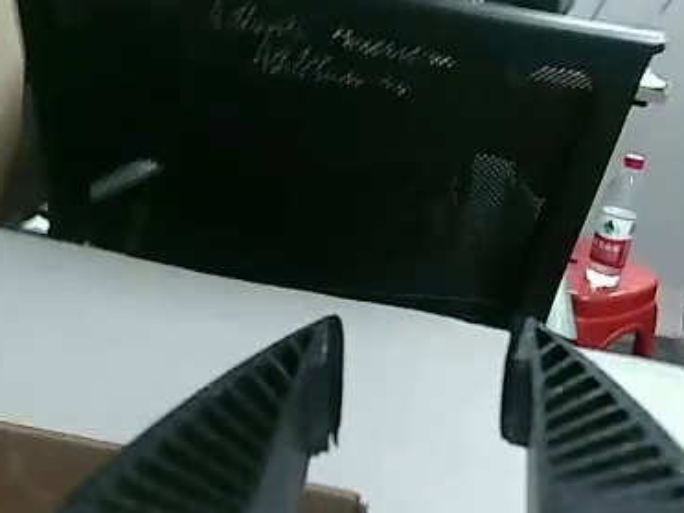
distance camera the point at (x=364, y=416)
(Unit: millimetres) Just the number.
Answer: 473
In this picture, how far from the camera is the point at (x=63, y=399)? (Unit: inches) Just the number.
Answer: 17.9
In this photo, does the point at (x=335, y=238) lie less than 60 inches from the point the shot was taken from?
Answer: yes
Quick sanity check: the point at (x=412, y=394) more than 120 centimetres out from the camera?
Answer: no
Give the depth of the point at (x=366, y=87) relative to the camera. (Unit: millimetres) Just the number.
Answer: 632
